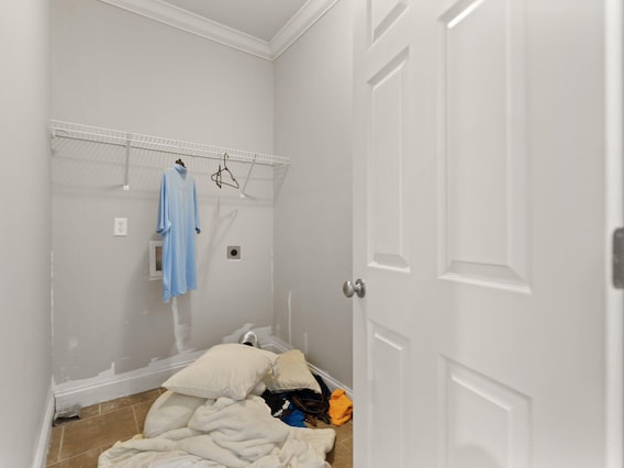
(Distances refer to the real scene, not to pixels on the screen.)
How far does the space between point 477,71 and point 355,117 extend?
1.62 ft

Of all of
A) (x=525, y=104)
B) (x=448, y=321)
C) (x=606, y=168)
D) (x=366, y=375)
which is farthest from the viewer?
(x=366, y=375)

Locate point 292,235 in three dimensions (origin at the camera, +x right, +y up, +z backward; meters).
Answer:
(-0.15, -0.01, -2.48)

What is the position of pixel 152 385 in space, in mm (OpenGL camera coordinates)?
(-1121, -1062, -2173)

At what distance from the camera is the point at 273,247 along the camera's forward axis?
2.73 meters

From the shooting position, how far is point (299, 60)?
239 cm

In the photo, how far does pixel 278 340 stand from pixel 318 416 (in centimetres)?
95

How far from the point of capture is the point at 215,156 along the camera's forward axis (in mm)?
2376

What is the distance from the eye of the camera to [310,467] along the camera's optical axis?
1320 mm

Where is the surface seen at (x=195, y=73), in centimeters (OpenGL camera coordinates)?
(-89, 123, -236)

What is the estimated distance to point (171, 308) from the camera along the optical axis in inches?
89.1

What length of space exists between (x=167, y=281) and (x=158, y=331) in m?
0.50

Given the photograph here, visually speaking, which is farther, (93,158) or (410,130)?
(93,158)

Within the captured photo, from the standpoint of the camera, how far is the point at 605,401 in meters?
0.41

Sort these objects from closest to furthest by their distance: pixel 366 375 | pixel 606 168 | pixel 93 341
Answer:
pixel 606 168
pixel 366 375
pixel 93 341

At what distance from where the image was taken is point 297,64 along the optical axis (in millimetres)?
2411

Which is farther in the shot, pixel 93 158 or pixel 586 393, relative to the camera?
pixel 93 158

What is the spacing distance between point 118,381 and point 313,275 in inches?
58.0

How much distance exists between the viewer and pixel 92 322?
1.98 metres

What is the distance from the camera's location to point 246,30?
8.09ft

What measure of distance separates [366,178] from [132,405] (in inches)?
81.0

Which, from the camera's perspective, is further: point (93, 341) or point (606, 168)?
point (93, 341)

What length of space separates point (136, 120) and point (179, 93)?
38cm
